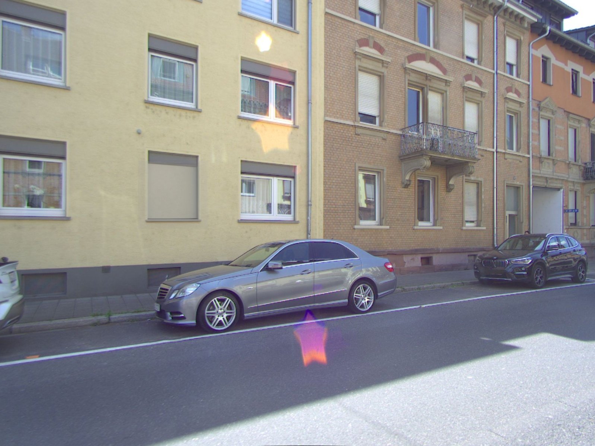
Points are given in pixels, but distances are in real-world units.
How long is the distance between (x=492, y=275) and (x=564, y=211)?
1162 centimetres

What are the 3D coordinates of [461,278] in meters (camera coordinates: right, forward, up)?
(5.32, 11.72, -1.73)

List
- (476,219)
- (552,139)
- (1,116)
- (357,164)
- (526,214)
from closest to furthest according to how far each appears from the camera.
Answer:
(1,116)
(357,164)
(476,219)
(526,214)
(552,139)

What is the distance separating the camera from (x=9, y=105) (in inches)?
304

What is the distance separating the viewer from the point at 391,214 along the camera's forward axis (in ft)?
42.3

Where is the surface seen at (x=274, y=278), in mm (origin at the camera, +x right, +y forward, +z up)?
(-389, 6283, -913)

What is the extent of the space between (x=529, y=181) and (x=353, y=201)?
10.7 meters

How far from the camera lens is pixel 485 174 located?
15633mm

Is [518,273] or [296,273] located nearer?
[296,273]

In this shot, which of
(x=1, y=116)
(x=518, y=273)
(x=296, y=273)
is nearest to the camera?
(x=296, y=273)

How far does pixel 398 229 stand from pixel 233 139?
261 inches

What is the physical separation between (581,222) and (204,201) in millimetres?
20899

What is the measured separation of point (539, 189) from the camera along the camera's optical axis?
19.3 metres

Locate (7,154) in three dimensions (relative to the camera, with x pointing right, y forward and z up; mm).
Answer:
(-6066, 7852, 1378)

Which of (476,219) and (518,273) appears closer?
(518,273)

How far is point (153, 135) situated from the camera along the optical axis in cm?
905

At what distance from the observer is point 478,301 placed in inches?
311

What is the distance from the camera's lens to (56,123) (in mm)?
8116

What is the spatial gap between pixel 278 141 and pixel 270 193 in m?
1.48

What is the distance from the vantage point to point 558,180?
18.4m

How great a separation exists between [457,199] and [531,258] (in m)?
4.67

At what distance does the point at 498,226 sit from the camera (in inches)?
626
